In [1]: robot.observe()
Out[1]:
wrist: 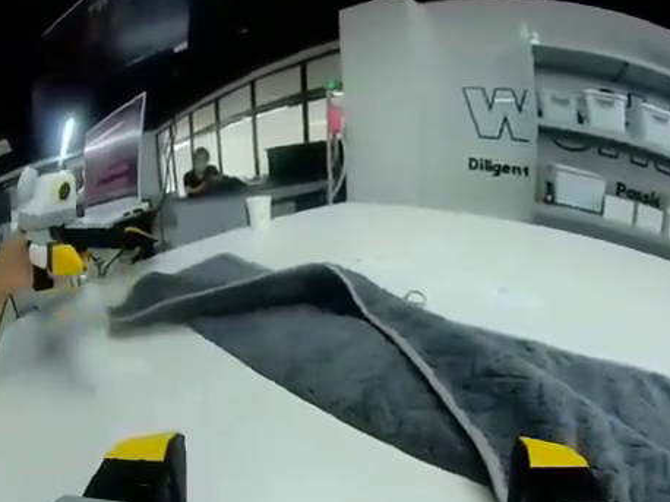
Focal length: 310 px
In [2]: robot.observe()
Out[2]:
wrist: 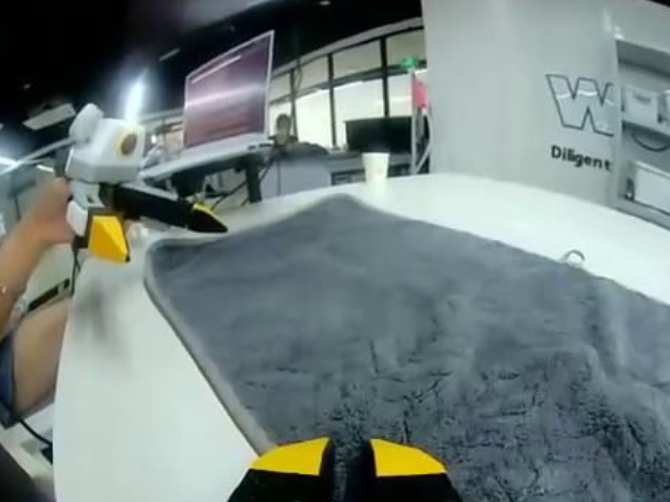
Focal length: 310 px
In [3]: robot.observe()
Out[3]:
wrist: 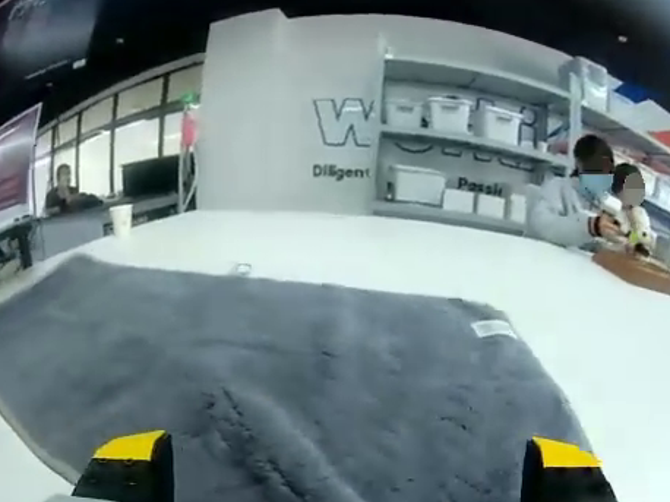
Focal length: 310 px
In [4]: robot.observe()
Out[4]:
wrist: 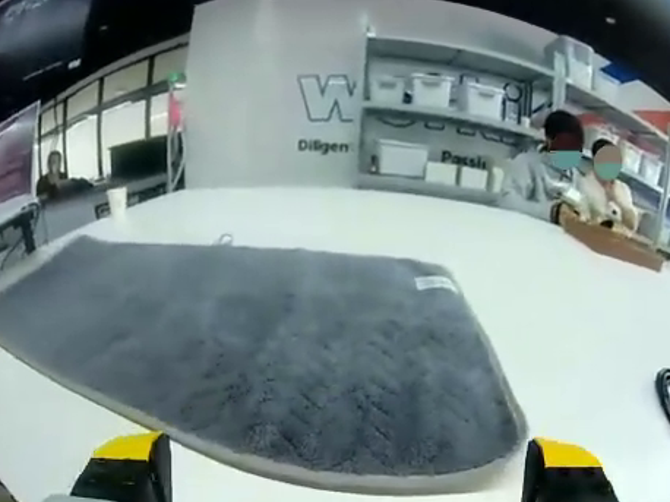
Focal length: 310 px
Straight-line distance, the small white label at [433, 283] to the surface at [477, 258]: 18 cm.
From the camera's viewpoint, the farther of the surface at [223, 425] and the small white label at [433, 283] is the small white label at [433, 283].
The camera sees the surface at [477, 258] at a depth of 51 cm.
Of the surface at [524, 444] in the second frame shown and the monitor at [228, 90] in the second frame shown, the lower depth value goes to the surface at [524, 444] in the second frame shown.
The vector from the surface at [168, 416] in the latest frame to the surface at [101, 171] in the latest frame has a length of 478 cm.
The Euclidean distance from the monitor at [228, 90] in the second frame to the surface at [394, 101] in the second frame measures 346 cm.
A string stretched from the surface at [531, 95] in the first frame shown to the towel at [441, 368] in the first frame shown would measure 198 cm.
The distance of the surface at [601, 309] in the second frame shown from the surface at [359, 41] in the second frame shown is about 447 cm.
